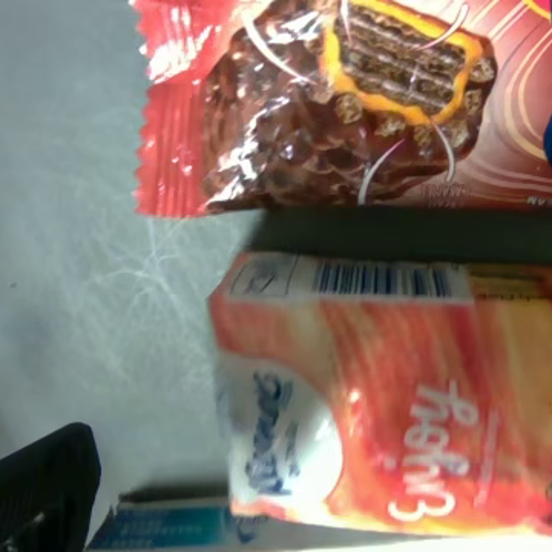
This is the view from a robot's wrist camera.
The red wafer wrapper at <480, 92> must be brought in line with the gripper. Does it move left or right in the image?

left

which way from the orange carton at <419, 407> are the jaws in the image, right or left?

left

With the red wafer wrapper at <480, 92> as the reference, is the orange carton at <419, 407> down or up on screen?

down

